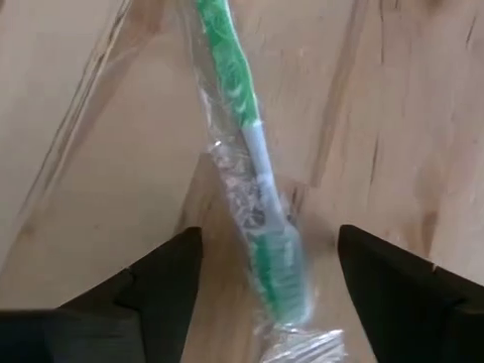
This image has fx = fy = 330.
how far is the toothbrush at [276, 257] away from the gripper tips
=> approximately 0.8 centimeters
